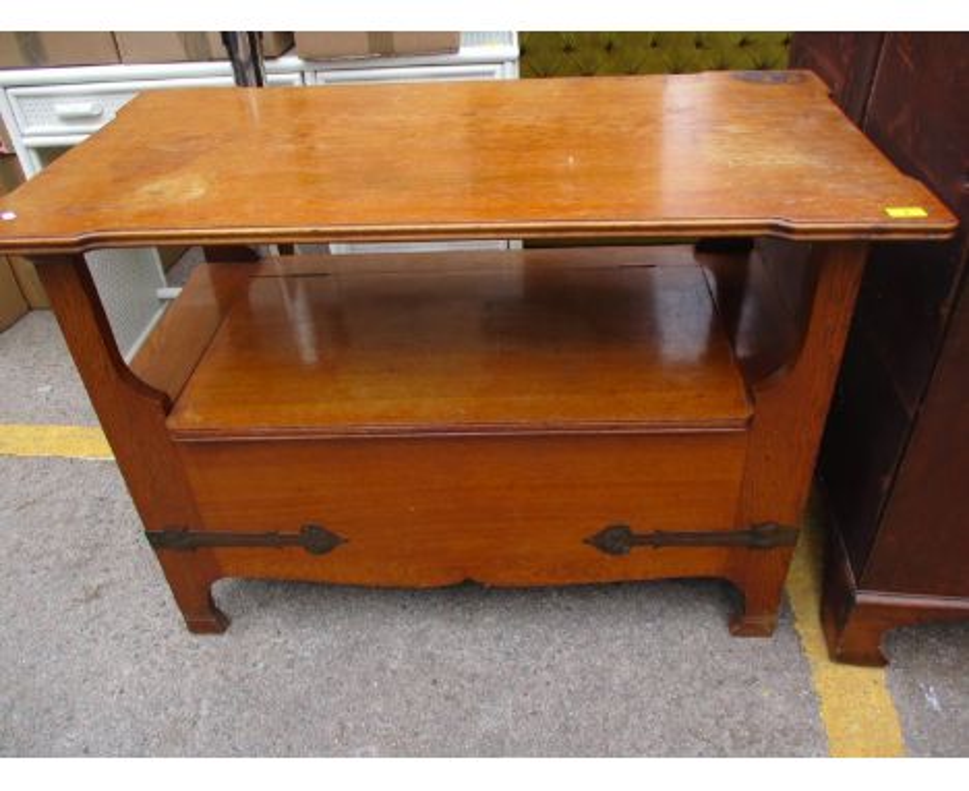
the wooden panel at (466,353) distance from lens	1.87m
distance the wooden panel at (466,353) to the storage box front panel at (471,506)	0.24m
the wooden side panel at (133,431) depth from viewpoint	1.77m
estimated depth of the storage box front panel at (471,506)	1.83m
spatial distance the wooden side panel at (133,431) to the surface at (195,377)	0.14m
